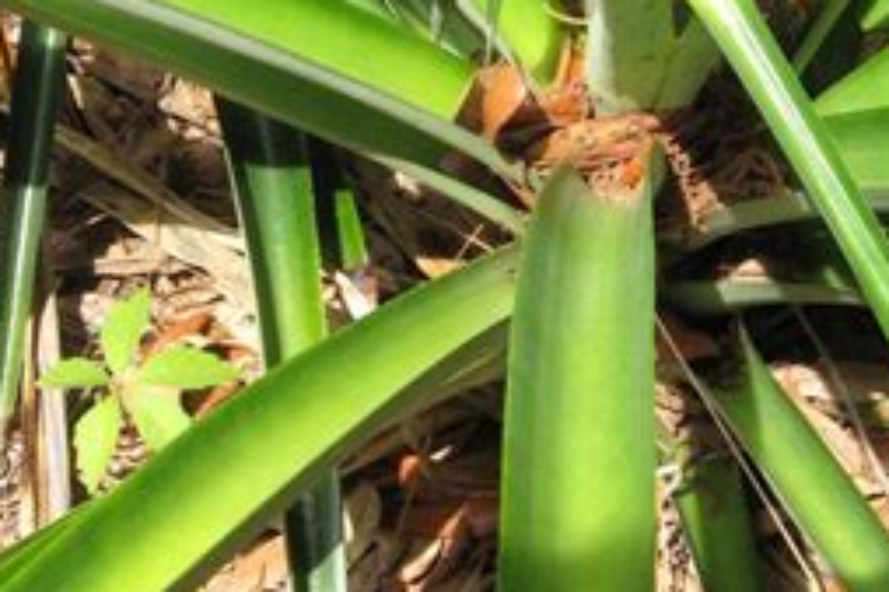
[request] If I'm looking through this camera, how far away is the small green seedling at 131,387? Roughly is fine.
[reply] 135 cm
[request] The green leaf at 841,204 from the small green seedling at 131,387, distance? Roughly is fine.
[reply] 42 cm
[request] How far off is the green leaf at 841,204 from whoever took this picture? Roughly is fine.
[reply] 102 cm
